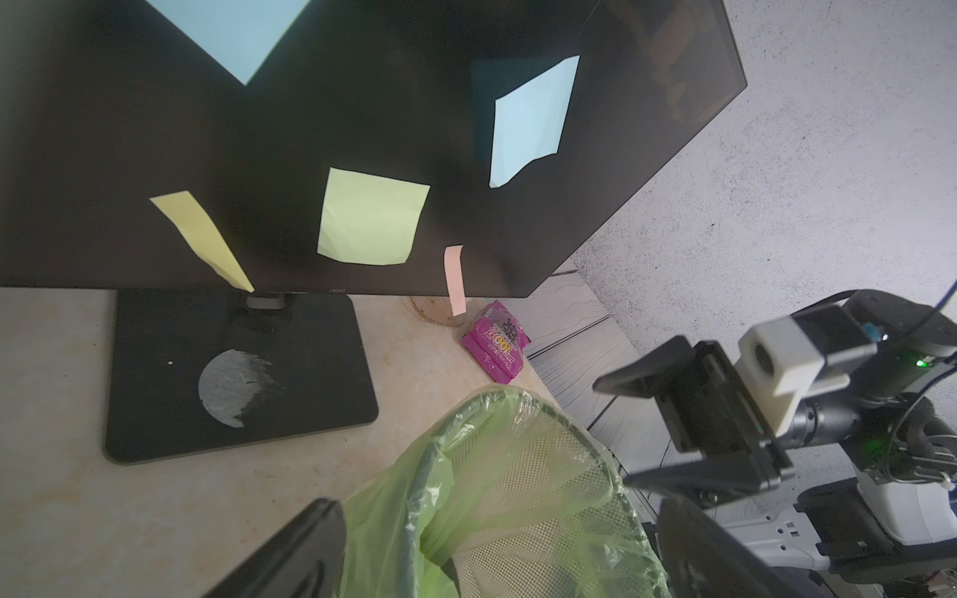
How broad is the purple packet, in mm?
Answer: 142 mm
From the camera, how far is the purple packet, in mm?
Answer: 661 mm
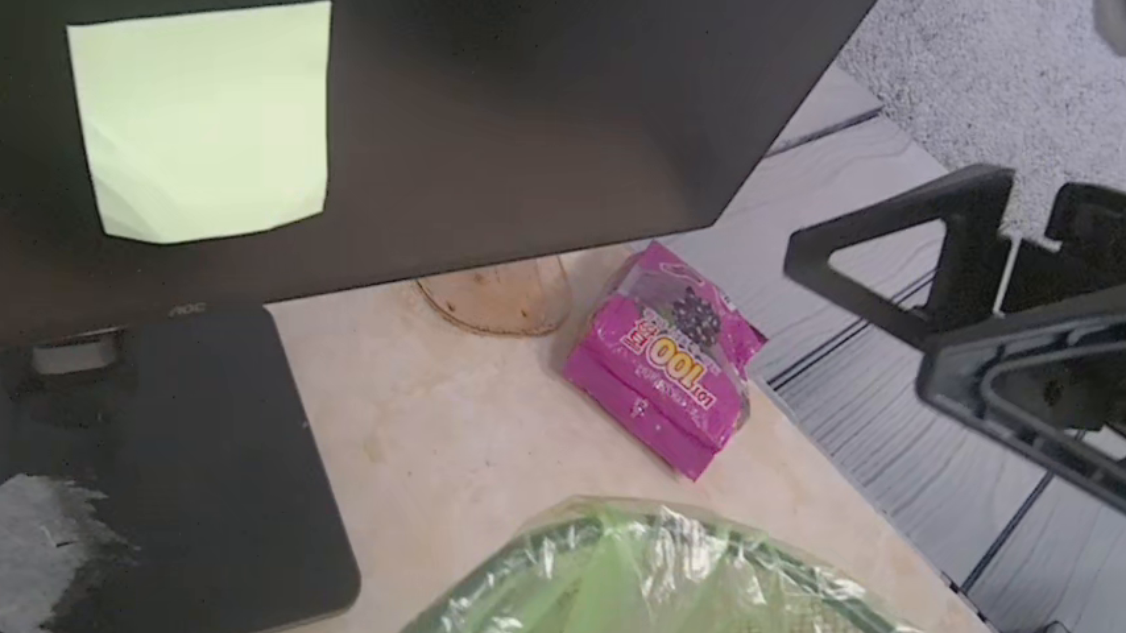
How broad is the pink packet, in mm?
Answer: 136 mm
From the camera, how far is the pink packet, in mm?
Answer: 632 mm
